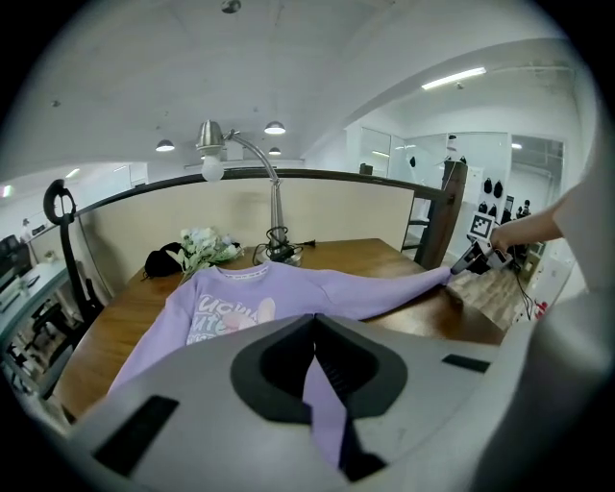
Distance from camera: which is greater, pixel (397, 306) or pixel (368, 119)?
Pixel (368, 119)

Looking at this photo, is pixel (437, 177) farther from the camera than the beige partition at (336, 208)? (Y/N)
Y

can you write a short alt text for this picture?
a fisheye view from a gripper of a purple sweatshirt spread out on a wooden table, with another gripper holding one sleeve.

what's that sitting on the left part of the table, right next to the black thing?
it's a bunch of white flowers with green leaves.

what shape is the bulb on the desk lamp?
round, like a globe

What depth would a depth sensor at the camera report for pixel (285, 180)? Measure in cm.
47.4 cm

